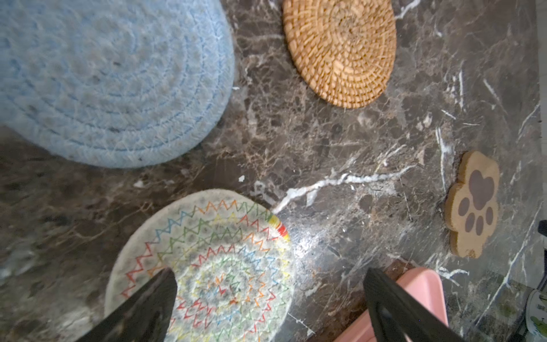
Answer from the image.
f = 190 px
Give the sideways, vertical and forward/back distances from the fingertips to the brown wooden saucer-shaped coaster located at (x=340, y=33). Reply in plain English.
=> Estimate: 2.0in to the right, 4.3in up and 4.1in forward.
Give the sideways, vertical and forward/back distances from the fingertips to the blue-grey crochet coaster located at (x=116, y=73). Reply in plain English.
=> Estimate: 2.8in to the left, 3.4in up and 1.4in forward.
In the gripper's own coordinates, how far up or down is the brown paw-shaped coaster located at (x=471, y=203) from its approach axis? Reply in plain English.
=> The up/down move of the end effector in its own frame that lines it up with the brown paw-shaped coaster located at (x=471, y=203) is 1.9in down.
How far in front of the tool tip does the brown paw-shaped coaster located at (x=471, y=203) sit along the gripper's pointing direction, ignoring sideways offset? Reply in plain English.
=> The brown paw-shaped coaster located at (x=471, y=203) is 5.0in ahead.
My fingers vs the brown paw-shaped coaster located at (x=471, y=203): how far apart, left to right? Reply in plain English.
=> For the brown paw-shaped coaster located at (x=471, y=203): 9.6in to the right.
